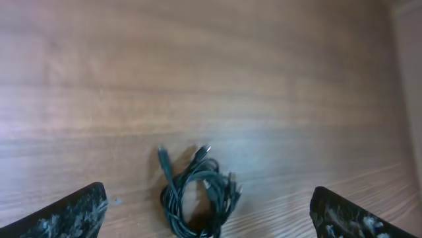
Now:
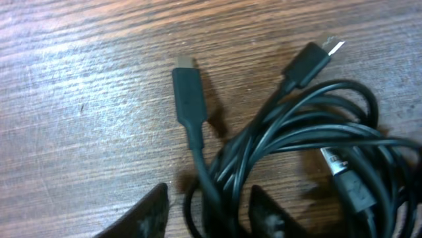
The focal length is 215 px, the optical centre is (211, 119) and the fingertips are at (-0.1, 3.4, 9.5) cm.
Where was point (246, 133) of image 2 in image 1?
[185, 173]
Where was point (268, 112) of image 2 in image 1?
[191, 166]
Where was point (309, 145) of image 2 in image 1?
[200, 178]
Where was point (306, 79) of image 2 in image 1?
[201, 157]
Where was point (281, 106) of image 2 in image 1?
[195, 165]
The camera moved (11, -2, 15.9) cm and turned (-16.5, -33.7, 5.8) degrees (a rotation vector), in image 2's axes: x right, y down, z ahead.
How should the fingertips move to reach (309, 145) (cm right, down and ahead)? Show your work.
Same point in image 1: (200, 178)
Lens distortion: small
With the camera's turn undone = (200, 178) rotated by (16.5, 33.7, -5.8) degrees = (341, 111)
Parallax in y = 111 - 145 = -34 px
Pixels from centre = 111 - 119 = -8 px
Depth = (focal length × move down - pixels from centre × move ahead) / parallax = (215 × (-2) - (-8) × 15.9) / (-34) = (-430 - (-127.2)) / (-34) = -302.8 / (-34) = 8.9 cm
Right of the camera = (x - centre x) × depth / focal length = (309 - 211) × 8.9 / 215 = 4.1 cm
Down from the camera = (y - centre y) × depth / focal length = (145 - 119) × 8.9 / 215 = 1.1 cm
Offset = (right, down, depth) - fingertips = (4.1, 1.1, 8.9) - (-0.1, 3.4, 9.5) = (4.2, -2.3, -0.6) cm
If I closed now, would that point be between the fingertips? no
